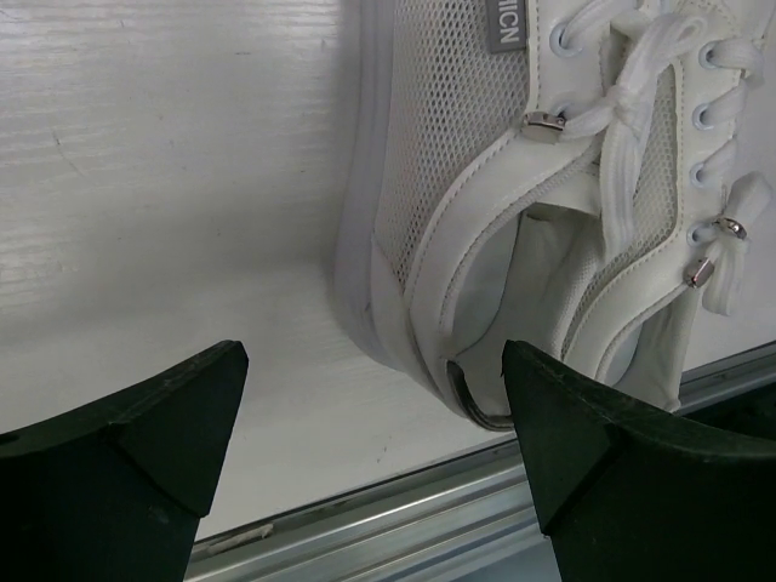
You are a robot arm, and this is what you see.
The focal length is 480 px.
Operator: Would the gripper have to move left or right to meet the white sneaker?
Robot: right
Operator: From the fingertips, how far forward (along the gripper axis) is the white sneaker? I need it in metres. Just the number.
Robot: 0.018
